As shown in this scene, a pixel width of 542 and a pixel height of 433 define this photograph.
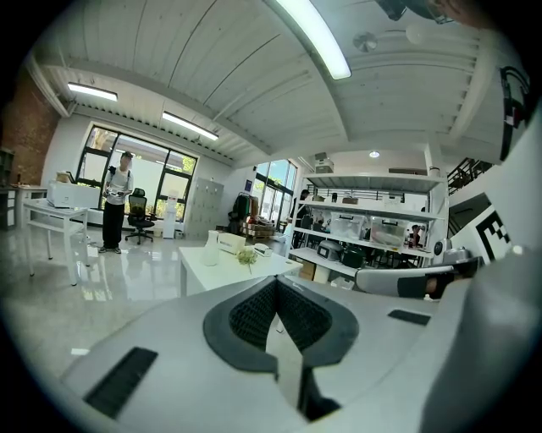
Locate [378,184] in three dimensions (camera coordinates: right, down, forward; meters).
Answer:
(1.518, -0.435, 1.506)

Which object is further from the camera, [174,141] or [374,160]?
[374,160]

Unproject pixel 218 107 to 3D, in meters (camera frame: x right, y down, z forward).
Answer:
(-0.999, -1.946, 1.804)

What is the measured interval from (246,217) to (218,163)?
85.67 inches

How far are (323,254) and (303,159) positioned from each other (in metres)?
6.220

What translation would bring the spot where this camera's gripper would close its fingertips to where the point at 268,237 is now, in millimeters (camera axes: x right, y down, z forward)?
(-163, 738, 4361)

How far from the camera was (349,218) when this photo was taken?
1.399m

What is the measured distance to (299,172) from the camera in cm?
672.6

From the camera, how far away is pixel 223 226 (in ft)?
14.530

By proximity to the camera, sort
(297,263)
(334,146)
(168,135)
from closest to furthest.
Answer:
(297,263)
(334,146)
(168,135)

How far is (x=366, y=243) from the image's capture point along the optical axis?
124.3 cm

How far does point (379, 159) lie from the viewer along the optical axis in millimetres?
4876

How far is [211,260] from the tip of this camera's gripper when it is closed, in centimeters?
69.4

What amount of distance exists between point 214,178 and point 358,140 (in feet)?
13.522

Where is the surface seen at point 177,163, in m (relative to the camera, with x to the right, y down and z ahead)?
(-2.973, -1.598, 3.267)

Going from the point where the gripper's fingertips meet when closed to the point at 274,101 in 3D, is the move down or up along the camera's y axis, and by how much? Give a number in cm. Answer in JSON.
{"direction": "up", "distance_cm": 181.2}

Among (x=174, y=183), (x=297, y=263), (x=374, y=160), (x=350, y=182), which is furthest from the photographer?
(x=374, y=160)

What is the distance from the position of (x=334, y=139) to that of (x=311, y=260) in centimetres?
225.6

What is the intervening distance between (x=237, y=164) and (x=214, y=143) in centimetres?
107.9

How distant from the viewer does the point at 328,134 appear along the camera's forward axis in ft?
7.026

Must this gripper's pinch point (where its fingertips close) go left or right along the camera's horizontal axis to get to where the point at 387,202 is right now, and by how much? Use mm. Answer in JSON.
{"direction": "right", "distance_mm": 1434}

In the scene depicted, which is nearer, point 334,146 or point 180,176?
point 334,146

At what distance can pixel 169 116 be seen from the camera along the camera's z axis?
149.6 centimetres

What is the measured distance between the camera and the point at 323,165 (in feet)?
6.347

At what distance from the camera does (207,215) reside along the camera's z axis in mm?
3543

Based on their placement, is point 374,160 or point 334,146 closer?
point 334,146

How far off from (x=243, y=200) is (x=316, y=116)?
138.12 inches
